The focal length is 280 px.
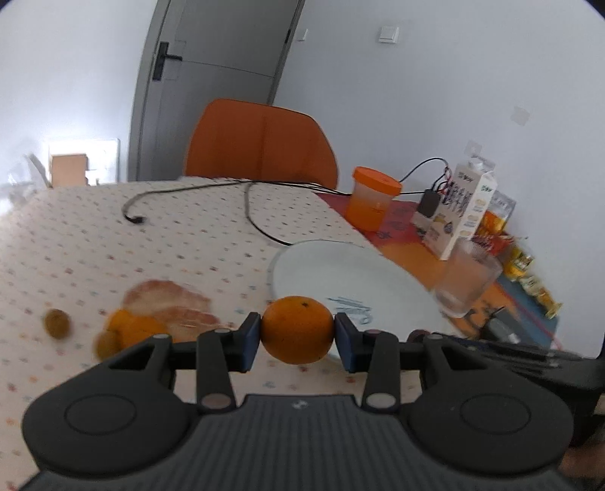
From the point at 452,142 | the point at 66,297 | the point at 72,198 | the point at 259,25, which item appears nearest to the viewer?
the point at 66,297

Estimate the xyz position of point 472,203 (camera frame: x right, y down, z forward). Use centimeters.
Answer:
(33.7, -9.5, 46.7)

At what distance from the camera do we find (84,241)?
28.1 cm

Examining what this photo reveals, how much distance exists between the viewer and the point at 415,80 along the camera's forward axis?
83.7 centimetres

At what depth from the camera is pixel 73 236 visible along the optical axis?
0.921 feet

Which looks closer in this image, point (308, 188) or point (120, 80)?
point (308, 188)

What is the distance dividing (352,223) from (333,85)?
99.8 centimetres

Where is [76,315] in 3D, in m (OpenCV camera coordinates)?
(-0.209, 0.060, 0.197)

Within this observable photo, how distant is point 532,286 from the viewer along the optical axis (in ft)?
1.818

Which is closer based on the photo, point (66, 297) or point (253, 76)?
point (66, 297)

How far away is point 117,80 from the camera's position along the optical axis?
3.535 feet

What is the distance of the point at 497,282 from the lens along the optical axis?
54.2cm

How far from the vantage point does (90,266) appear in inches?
9.93

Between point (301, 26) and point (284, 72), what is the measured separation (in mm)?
344

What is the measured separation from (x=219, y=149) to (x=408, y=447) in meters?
0.741

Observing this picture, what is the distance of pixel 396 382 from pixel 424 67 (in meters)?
1.105

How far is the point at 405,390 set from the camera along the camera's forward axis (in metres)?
0.238

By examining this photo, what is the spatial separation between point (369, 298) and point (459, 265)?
14.1cm

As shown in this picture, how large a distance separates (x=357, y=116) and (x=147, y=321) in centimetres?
118.0

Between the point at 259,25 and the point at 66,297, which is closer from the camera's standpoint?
the point at 66,297

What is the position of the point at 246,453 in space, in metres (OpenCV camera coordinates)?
(-0.010, 0.038, 0.043)

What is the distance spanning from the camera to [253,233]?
16.16 inches

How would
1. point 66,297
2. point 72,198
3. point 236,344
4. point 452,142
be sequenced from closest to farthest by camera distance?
point 236,344 < point 66,297 < point 72,198 < point 452,142
